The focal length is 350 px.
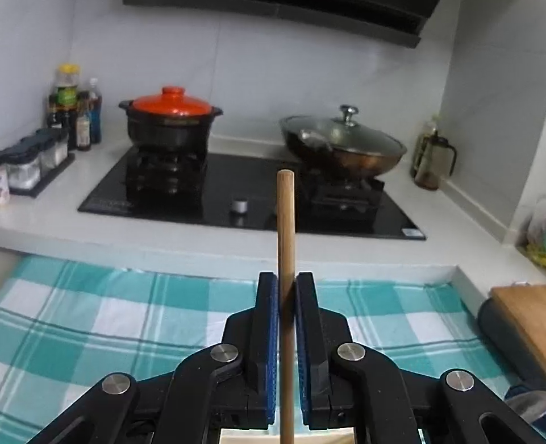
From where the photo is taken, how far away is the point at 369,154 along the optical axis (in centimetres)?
72.2

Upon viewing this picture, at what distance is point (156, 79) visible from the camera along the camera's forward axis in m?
0.96

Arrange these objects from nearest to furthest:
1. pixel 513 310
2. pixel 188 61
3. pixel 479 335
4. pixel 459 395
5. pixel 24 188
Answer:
1. pixel 459 395
2. pixel 513 310
3. pixel 479 335
4. pixel 24 188
5. pixel 188 61

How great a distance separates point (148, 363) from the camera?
0.43 meters

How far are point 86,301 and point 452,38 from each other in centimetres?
127.5

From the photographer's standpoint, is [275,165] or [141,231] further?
[275,165]

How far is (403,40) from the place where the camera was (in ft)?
2.93

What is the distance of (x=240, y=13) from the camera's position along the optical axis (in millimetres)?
895

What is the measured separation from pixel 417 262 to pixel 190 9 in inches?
35.77

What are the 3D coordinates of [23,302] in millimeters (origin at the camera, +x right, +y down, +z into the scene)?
(-403, 138, 453)

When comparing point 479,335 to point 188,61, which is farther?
point 188,61

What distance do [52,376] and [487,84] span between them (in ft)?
3.91

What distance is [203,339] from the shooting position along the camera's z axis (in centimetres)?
48.6

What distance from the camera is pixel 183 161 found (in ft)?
2.59

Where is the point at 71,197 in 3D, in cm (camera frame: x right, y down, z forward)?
(-43.4, -4.5, 66.7)

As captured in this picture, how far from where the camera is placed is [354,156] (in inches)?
28.43

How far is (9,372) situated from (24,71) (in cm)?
69.7
